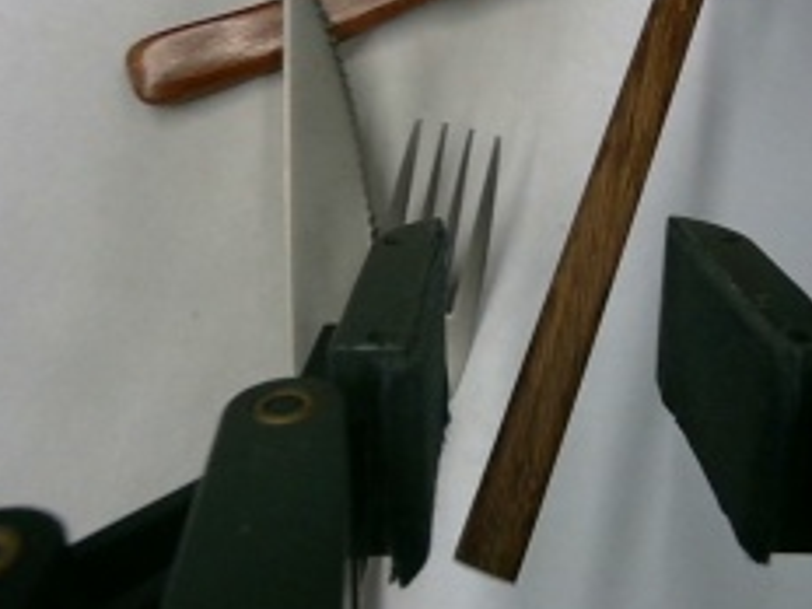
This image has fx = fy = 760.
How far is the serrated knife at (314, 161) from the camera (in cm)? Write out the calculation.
True size: about 1.6 cm
Endpoints: (285, 161), (362, 161)
Size in the image = 362 - 285 = 77 px
Depth = focal length * true size / size in the image = 760 * 1.6 / 77 = 15.8 cm
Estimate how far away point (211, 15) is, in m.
0.18
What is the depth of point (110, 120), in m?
0.17
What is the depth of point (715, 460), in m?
0.09
